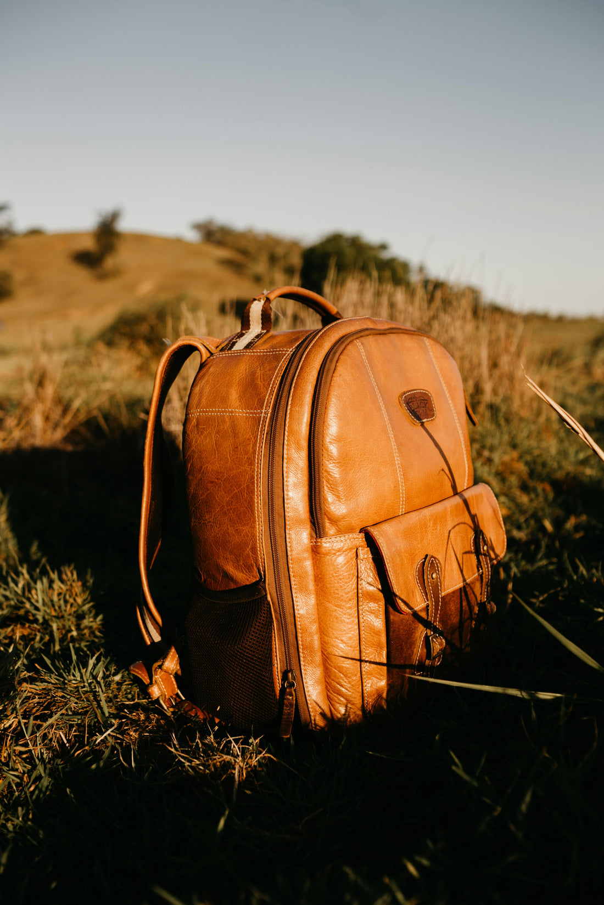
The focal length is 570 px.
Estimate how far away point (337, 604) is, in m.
0.522
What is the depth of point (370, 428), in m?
0.544
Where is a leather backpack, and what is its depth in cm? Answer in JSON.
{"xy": [316, 521], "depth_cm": 51.8}
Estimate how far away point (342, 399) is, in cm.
52.7
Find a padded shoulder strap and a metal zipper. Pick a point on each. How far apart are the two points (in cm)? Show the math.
Padded shoulder strap: at (161, 475), depth ≈ 66.0 cm
Metal zipper: at (279, 551), depth ≈ 51.9 cm
Difference in the image plane ≈ 15.5 cm
Depth difference = 66.0 − 51.9 = 14.1 cm
Straight-line distance = √(difference in the image plane² + depth difference²) = √(15.5² + 14.1²) = 21.0 cm
